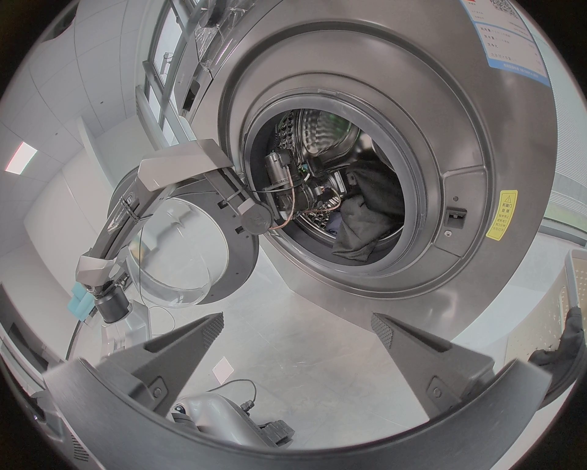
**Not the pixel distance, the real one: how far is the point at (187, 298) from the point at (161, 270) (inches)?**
4.5

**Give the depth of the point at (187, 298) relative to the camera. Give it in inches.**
15.1

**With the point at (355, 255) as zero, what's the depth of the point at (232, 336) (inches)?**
11.3

